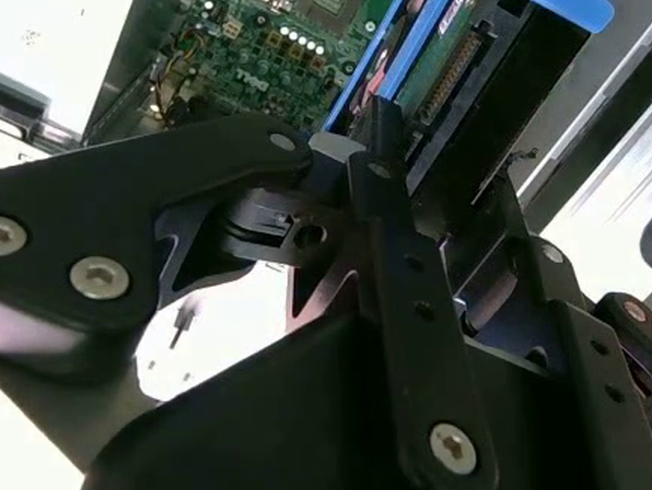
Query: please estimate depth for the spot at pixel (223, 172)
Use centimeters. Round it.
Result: The distance from the camera to the spot at pixel (223, 172) is 10 centimeters.
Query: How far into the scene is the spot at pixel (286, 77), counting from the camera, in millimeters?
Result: The spot at pixel (286, 77) is at a depth of 454 millimeters.
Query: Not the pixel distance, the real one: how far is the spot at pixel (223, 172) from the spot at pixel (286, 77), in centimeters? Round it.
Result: The distance of the spot at pixel (223, 172) from the spot at pixel (286, 77) is about 38 centimeters.
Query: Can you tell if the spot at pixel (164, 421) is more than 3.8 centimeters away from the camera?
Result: Yes.
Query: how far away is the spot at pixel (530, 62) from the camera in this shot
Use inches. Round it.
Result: The range from the camera to the spot at pixel (530, 62) is 5 inches.
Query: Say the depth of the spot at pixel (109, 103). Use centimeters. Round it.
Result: The camera sees the spot at pixel (109, 103) at a depth of 38 centimeters.
